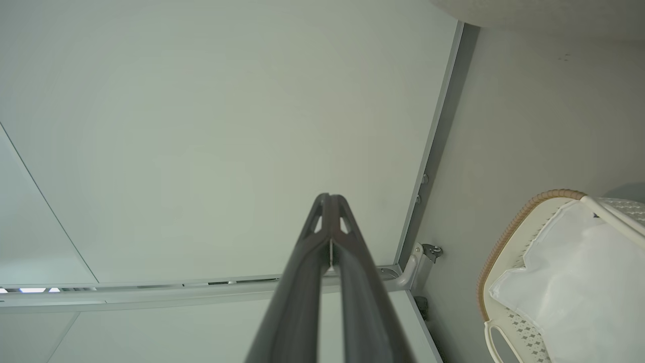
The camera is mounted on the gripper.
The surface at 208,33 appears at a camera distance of 562 millimetres.
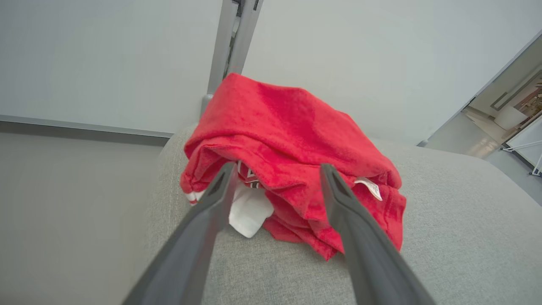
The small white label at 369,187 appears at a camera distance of 187 millimetres.
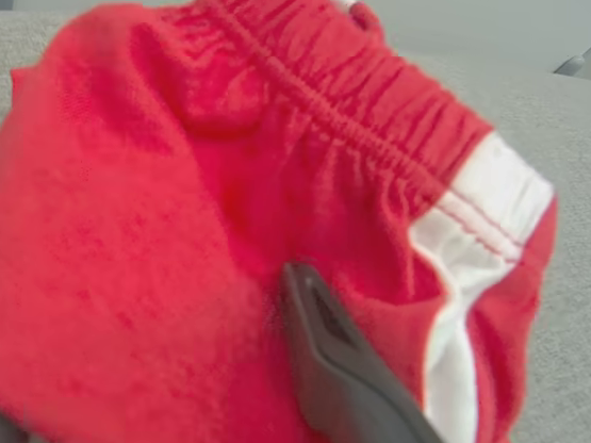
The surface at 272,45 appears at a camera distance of 103 millimetres.
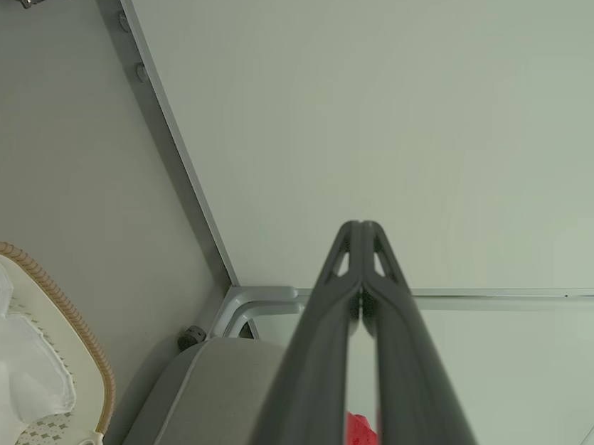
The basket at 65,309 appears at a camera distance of 416 millimetres.
